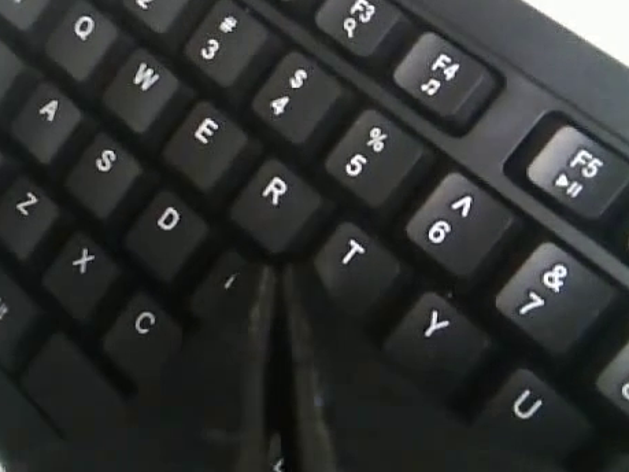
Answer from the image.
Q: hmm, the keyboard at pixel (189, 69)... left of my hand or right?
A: left
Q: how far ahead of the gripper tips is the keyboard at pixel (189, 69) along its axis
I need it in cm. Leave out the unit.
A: 3.9
